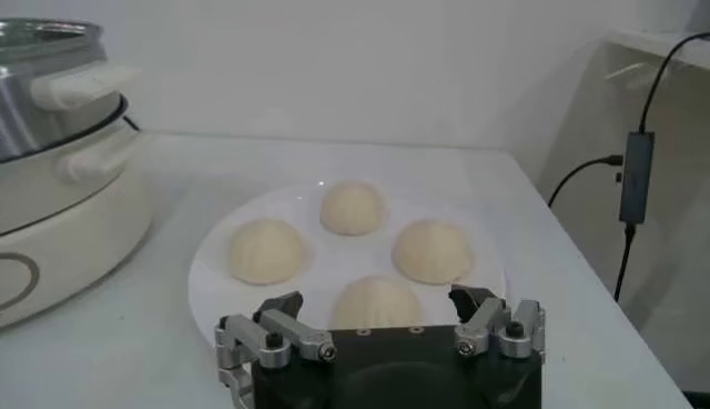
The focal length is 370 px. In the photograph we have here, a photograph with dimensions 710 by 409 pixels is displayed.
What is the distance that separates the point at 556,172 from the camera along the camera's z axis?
2.314 feet

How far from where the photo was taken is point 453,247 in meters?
0.395

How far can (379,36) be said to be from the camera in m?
0.585

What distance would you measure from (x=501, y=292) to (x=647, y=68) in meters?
0.477

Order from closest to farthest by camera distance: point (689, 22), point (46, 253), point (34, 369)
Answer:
1. point (34, 369)
2. point (46, 253)
3. point (689, 22)

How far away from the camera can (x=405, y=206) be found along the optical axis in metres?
0.500

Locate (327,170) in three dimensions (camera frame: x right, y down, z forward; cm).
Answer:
(-5.0, -6.7, 60.5)

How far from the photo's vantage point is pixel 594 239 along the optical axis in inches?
26.41

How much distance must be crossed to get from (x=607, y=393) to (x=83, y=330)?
440mm

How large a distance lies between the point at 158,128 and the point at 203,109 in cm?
10.9

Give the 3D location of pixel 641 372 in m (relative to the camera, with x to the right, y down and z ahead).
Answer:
(0.235, 0.134, 0.300)

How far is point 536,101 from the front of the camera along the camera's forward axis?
63.2 cm

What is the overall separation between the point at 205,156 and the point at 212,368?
438 mm

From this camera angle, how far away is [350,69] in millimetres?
620

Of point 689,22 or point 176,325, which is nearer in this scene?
point 176,325

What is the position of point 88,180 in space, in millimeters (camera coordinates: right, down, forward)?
(-249, -28, 334)

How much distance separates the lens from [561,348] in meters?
0.319

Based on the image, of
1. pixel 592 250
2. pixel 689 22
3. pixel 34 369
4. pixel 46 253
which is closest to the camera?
pixel 34 369

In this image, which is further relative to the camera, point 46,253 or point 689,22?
point 689,22

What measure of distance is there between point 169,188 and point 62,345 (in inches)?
10.93

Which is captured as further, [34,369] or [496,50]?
[496,50]

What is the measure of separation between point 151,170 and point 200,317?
1.223ft

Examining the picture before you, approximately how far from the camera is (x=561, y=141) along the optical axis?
0.668 m
